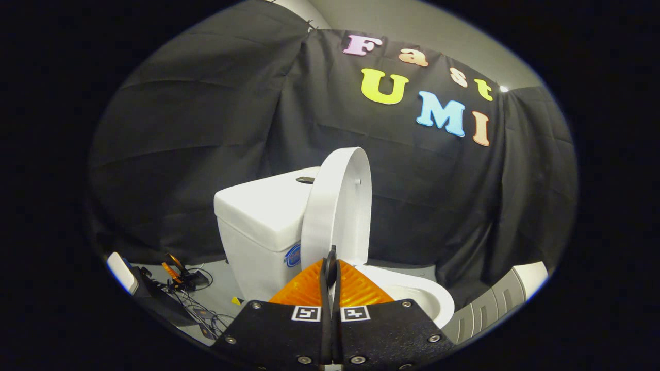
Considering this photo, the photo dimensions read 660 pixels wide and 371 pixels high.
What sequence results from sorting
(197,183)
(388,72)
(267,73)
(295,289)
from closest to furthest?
(295,289)
(197,183)
(267,73)
(388,72)

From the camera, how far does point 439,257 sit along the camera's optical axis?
3.691 feet

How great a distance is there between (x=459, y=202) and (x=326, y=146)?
3.543 feet

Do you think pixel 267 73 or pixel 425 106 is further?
pixel 425 106

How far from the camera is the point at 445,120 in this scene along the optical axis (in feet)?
3.08

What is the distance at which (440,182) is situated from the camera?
3.330 feet

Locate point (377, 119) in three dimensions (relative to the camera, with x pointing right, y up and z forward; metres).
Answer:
(0.285, 0.556, 0.998)

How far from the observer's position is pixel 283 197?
0.21m

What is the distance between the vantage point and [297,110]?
1005mm

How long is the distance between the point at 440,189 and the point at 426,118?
0.59 metres

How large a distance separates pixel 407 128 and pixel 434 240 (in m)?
0.97

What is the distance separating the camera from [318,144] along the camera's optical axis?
106.2 centimetres

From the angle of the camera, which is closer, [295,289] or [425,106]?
[295,289]

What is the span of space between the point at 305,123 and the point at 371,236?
1003mm

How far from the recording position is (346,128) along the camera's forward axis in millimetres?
1026

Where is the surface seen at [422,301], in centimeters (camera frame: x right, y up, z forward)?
(29.0, -41.6, 38.7)

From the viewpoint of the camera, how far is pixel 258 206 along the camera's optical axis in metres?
0.17

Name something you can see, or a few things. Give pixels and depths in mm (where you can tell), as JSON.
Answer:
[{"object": "lid", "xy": [337, 206]}, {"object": "open bowl", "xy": [423, 296], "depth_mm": 392}, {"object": "tank", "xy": [258, 216], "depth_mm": 157}]
